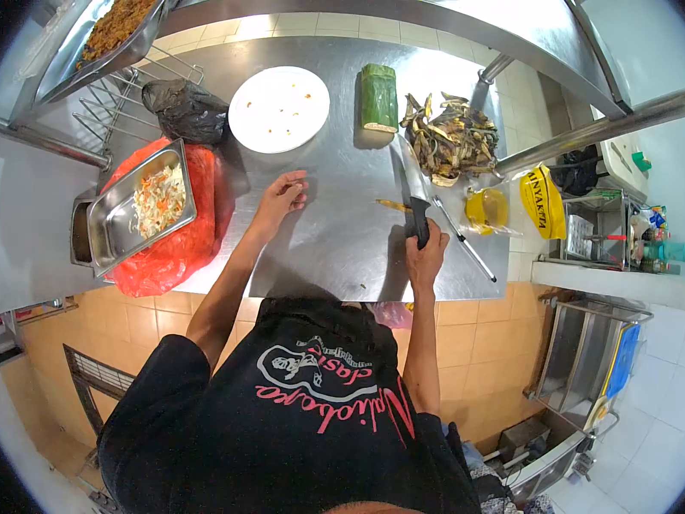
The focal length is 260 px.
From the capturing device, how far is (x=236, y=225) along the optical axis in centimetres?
54.8

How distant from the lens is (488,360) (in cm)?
146.2

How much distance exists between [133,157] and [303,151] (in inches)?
16.63

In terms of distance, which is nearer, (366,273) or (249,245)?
(249,245)

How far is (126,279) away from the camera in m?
0.443

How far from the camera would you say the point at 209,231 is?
1.636 feet

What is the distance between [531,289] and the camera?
150.1 cm

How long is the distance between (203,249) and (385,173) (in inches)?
16.75

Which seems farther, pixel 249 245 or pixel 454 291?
pixel 454 291

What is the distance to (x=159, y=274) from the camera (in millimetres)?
441

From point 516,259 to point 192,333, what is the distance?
1832 millimetres

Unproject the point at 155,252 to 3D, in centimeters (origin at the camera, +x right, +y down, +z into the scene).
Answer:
(-37.5, -0.8, 42.8)

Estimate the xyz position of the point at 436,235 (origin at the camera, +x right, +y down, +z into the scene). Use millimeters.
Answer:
(189, -43, 505)

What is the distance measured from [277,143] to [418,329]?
1.542ft

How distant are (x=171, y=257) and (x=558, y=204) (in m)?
0.715

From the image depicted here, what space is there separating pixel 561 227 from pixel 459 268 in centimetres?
27.8

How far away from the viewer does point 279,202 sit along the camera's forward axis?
446mm

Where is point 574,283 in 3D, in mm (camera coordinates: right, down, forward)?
(1253, 145, 1007)

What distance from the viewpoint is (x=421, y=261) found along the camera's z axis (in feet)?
1.594

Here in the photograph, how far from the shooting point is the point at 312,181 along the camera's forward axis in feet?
1.809
